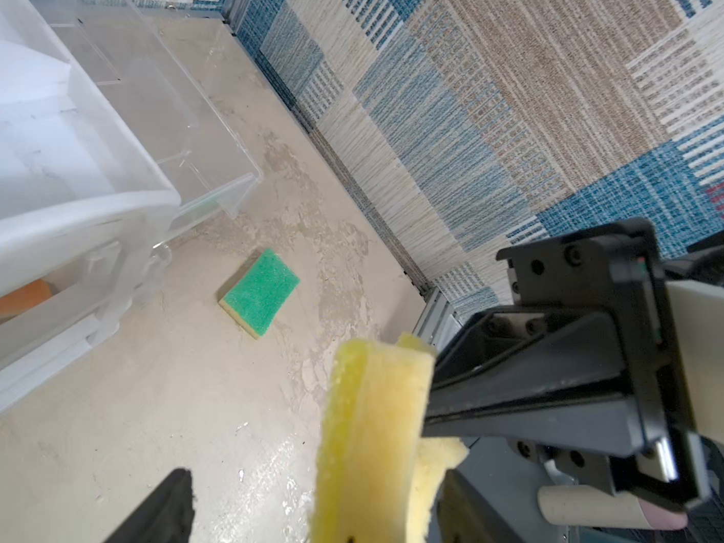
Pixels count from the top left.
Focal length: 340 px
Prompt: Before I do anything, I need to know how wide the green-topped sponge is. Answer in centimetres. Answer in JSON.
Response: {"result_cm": 7}

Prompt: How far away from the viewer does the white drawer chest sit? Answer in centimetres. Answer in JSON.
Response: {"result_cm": 12}

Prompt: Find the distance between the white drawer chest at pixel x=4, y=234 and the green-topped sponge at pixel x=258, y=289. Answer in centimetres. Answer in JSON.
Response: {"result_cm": 36}

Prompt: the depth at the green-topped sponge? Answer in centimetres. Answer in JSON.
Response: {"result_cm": 48}

